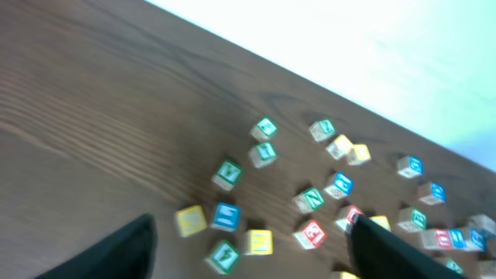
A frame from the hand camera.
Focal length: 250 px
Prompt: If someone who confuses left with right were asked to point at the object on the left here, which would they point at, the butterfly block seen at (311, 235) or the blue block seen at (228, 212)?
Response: the butterfly block

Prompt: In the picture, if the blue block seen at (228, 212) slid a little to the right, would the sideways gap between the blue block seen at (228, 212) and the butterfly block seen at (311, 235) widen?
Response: no

